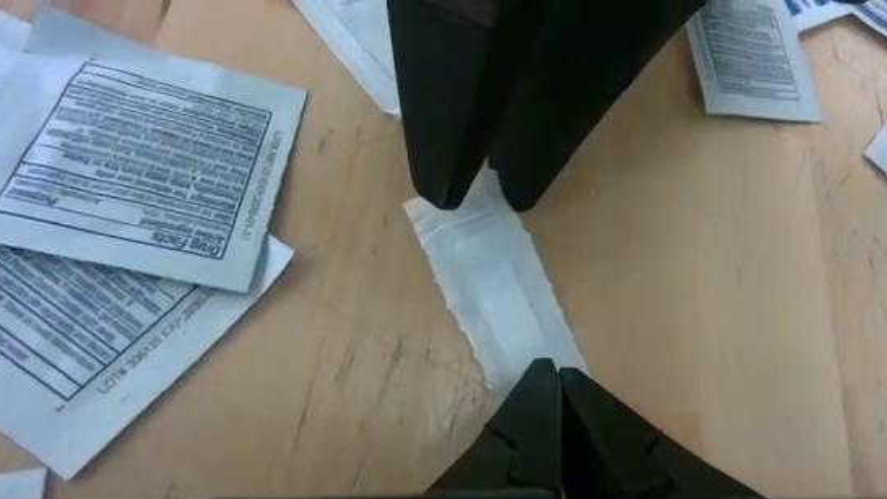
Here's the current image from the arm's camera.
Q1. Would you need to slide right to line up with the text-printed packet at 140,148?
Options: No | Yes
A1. No

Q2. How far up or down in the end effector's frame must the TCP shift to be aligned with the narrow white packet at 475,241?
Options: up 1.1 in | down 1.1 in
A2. up 1.1 in

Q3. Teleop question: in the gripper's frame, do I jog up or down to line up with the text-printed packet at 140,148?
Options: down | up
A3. up

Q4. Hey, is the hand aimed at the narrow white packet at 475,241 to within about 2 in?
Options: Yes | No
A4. Yes

